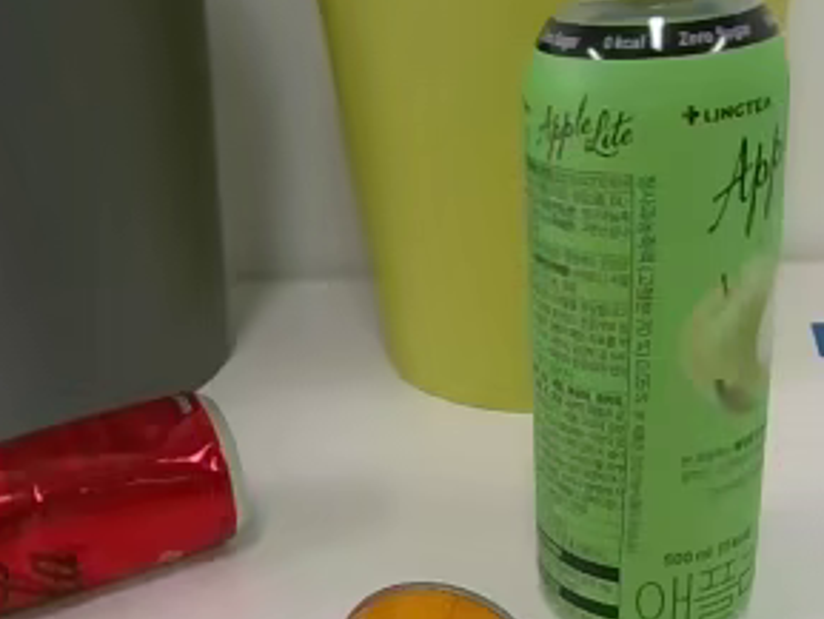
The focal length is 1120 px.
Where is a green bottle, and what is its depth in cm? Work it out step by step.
Pixel: (657, 132)
Edges: (528, 228), (779, 228)
Size in the image = 779 - 528 = 251 px
Real size ≈ 6.1 cm
Depth = focal length * real size / size in the image = 1120 * 6.1 / 251 = 27.2 cm
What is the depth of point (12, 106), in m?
0.410
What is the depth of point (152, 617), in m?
0.358
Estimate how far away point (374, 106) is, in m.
0.425
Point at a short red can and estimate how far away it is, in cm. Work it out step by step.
Pixel: (104, 500)
Edges: (51, 428), (99, 587)
Size in the image = sqrt((99 - 51)^2 + (587 - 428)^2) = 166 px
Real size ≈ 5.3 cm
Depth = focal length * real size / size in the image = 1120 * 5.3 / 166 = 35.8 cm
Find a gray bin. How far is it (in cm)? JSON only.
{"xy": [1, 106], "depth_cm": 40.9}
